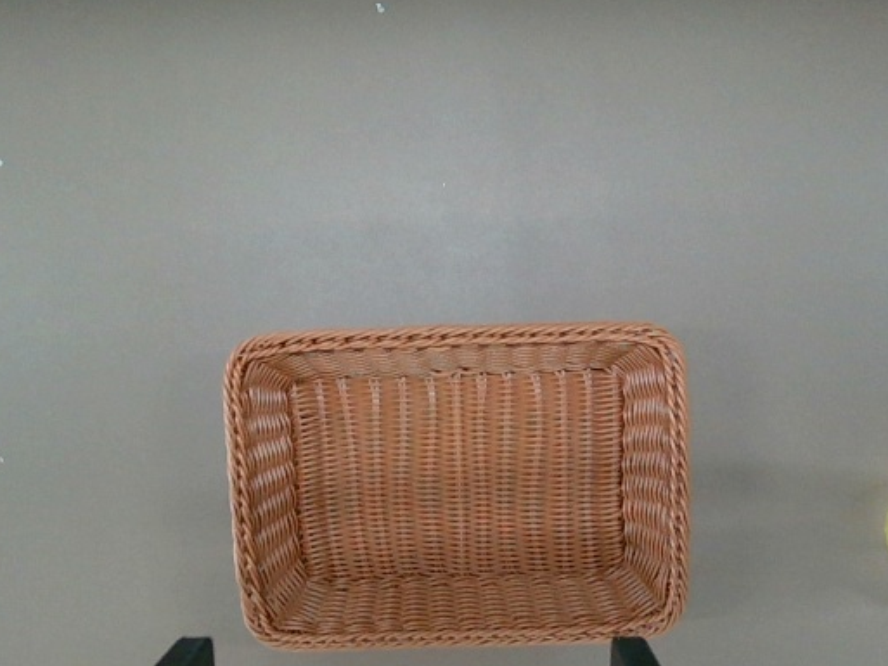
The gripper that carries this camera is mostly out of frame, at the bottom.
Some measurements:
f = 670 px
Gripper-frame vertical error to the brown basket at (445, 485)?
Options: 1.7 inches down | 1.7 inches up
1.7 inches down
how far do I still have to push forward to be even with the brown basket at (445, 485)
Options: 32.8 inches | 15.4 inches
15.4 inches
